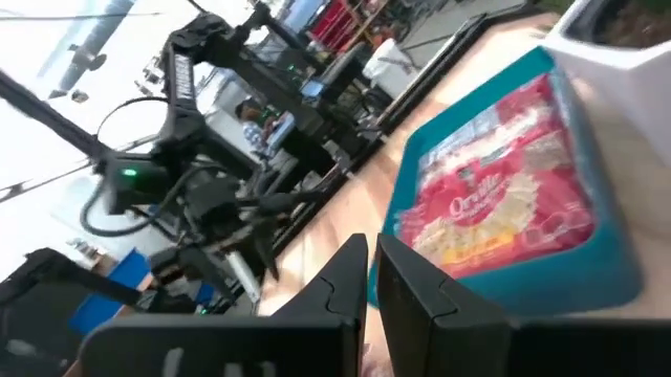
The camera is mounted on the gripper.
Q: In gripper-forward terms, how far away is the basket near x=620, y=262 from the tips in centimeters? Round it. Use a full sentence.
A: The basket near x=620, y=262 lies ahead of the gripper tips, along the gripper axis, by 7 centimetres.
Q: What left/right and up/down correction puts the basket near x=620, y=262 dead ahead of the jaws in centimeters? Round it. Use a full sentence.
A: The lateral and vertical move bringing the gripper in line with the basket near x=620, y=262 is 15 centimetres to the right and 5 centimetres down.
